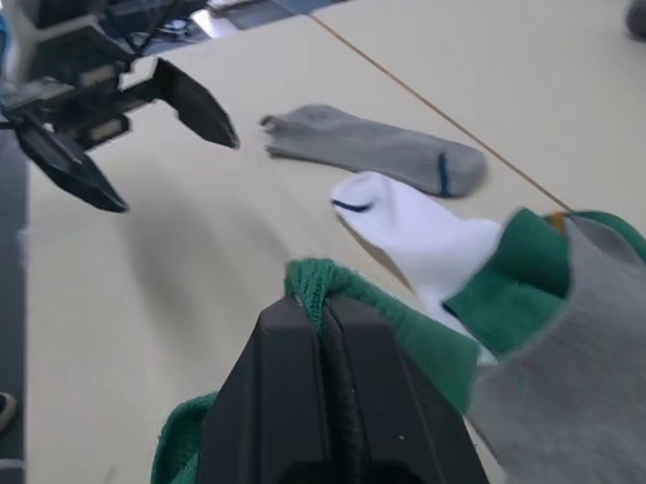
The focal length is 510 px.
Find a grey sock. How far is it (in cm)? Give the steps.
Pixel: (319, 134)
Endpoints: (261, 121), (485, 175)
Apparent span = sqrt((485 - 261)**2 + (175 - 121)**2) = 230 px
Physical span ~ 21.0 cm
Depth = focal length * physical span / apparent span = 510 * 21.0 / 230 = 46.6 cm
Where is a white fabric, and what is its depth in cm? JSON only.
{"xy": [438, 248], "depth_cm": 32.6}
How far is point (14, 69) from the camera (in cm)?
28.1
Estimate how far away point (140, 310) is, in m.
0.34
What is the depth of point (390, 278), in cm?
33.6
